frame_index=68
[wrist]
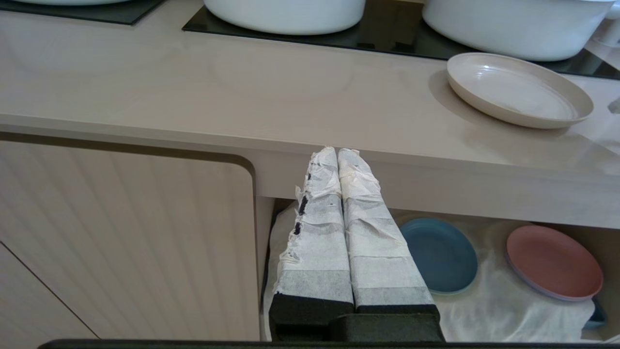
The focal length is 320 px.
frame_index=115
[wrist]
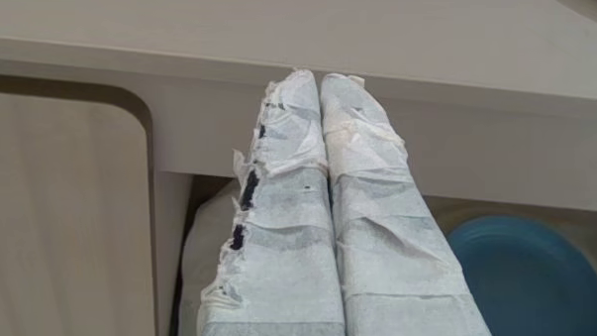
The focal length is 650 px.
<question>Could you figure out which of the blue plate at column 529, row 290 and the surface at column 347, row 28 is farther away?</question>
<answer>blue plate at column 529, row 290</answer>
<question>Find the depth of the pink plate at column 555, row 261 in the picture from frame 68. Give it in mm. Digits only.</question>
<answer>769</answer>
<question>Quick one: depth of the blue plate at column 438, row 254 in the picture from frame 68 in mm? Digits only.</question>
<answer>773</answer>
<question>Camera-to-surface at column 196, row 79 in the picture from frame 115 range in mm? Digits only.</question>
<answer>352</answer>
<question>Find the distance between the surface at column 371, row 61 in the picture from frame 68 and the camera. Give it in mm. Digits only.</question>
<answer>512</answer>
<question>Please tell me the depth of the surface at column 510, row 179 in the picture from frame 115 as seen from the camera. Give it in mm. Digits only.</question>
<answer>421</answer>
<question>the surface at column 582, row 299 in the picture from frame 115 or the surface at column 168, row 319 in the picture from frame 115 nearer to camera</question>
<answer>surface at column 168, row 319 in the picture from frame 115</answer>
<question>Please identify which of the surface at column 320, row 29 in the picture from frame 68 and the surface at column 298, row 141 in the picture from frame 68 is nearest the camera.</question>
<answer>surface at column 298, row 141 in the picture from frame 68</answer>
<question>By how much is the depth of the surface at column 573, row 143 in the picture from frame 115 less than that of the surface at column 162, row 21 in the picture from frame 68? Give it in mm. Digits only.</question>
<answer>145</answer>
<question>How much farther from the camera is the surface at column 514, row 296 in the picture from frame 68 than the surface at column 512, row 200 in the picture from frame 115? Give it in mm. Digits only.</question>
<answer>275</answer>
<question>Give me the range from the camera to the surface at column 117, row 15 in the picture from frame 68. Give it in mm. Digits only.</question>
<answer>534</answer>
